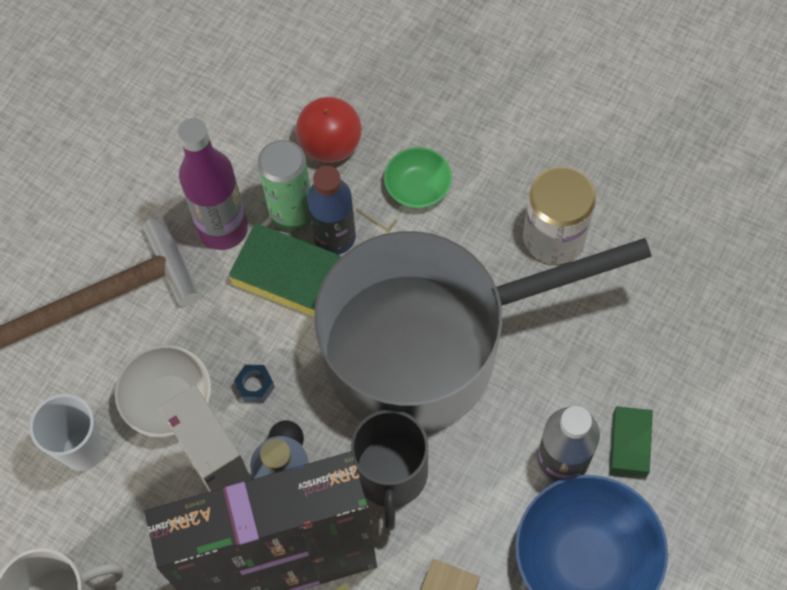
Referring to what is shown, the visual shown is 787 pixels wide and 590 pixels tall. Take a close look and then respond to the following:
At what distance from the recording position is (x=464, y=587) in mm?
1392

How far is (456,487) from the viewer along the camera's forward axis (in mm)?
1471

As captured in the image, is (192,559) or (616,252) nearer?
(192,559)

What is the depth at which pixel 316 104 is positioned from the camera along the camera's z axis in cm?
158.2

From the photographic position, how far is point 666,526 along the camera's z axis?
1450 mm

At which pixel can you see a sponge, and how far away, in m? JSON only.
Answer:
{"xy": [282, 268], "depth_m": 1.546}

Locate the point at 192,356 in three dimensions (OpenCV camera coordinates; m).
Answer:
(-0.224, 0.068, 1.497)

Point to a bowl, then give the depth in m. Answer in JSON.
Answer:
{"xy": [417, 177], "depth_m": 1.615}

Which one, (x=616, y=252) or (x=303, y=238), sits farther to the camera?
(x=303, y=238)

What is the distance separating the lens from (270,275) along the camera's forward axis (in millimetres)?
1543

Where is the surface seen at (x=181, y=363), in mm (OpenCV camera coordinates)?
(-239, 77, 1517)

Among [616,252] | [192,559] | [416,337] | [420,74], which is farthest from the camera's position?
[420,74]

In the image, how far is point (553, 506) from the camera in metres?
1.44

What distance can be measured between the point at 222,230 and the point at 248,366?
161mm

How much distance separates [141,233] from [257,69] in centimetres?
26.2

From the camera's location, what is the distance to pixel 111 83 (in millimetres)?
1679

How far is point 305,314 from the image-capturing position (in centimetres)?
155.4

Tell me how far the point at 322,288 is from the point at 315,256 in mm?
117

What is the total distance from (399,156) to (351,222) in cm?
12.5
